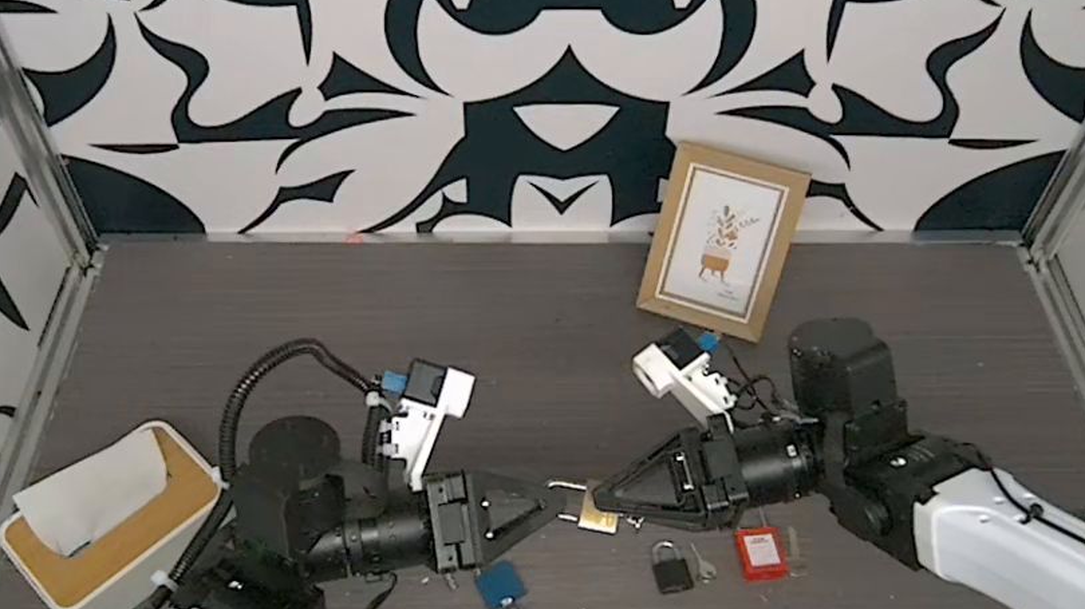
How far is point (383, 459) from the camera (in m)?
0.713
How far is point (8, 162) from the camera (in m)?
1.150
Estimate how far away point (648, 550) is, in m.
0.974
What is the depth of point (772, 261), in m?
1.098
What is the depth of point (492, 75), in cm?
111.5
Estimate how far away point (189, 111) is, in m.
1.139
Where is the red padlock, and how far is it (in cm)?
(761, 553), 96.1 cm
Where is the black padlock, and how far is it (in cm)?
(671, 570), 96.3 cm
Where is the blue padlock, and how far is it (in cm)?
(501, 585), 95.2 cm
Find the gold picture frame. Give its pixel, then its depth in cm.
(724, 236), 111.8 cm
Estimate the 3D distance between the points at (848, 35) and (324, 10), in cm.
55.1
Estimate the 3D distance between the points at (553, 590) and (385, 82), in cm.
58.0
